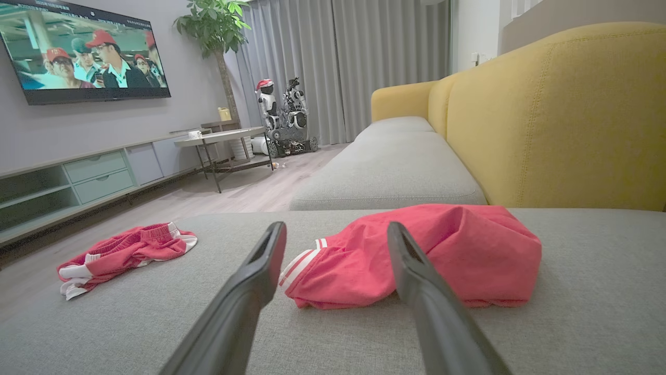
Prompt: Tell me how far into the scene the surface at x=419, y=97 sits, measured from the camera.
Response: It's about 2616 millimetres away.

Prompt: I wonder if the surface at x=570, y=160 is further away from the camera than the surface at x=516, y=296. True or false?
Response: true

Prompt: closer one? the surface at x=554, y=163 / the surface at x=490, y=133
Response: The surface at x=554, y=163 is the nearer one.

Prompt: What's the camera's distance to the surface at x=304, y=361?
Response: The depth is 229 millimetres.

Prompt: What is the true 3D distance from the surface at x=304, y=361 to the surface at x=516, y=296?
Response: About 199 millimetres.

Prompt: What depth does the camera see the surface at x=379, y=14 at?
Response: Somewhere near 3192 millimetres.

